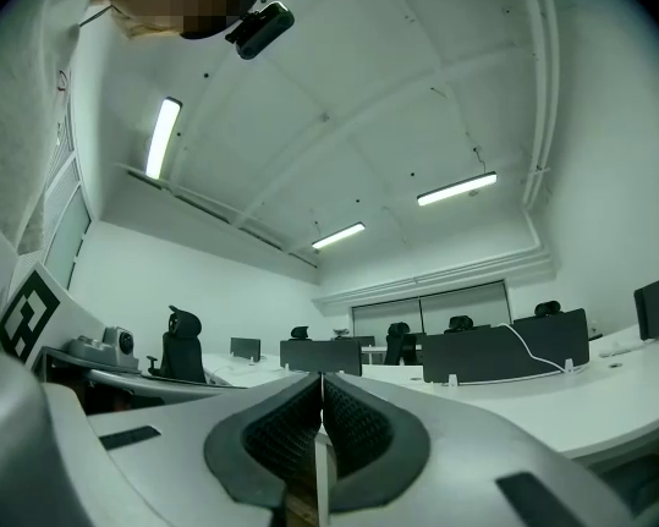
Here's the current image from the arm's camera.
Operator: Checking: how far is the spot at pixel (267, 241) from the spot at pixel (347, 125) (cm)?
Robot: roughly 311cm
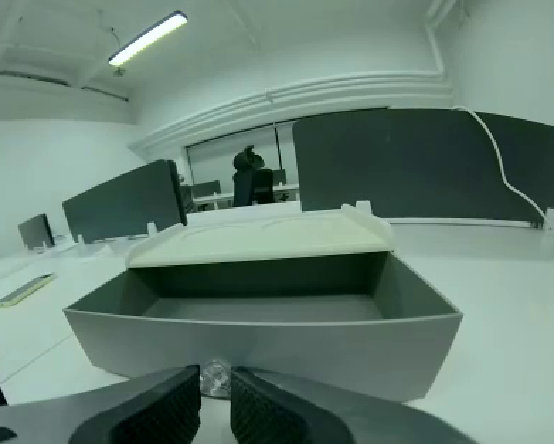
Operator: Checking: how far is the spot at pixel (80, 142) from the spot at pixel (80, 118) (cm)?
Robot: roughly 44cm
